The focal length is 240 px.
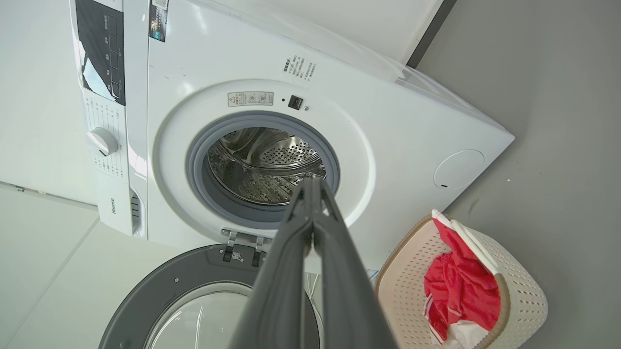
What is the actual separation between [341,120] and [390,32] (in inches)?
25.34

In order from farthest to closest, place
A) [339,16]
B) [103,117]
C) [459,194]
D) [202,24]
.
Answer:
[339,16] → [459,194] → [103,117] → [202,24]

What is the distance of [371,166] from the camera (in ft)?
1.711

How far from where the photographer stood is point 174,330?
504 millimetres

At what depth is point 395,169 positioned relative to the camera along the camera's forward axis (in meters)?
0.518

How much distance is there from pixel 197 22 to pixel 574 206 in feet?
2.247

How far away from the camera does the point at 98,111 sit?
43.3 cm

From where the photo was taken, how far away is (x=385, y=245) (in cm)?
69.3

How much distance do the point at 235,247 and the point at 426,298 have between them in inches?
20.41

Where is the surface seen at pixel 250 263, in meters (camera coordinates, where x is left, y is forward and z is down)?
(0.149, 0.621, 0.238)

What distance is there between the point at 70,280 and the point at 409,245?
48.78 inches

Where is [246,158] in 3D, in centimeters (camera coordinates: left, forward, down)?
(24.6, 95.4, -5.7)

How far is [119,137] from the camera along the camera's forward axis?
1.515 ft

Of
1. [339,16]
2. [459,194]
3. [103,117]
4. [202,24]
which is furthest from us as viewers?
[339,16]

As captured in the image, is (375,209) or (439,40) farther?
(439,40)

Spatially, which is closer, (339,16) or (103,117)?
(103,117)

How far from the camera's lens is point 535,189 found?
457mm

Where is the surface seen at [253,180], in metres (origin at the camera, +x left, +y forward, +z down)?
(0.207, 0.918, 0.029)

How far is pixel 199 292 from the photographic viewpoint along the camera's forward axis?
0.547 meters

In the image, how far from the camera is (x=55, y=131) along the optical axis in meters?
1.052

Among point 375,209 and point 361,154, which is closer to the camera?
point 361,154

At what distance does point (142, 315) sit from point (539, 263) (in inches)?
31.37

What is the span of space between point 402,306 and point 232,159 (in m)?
0.743
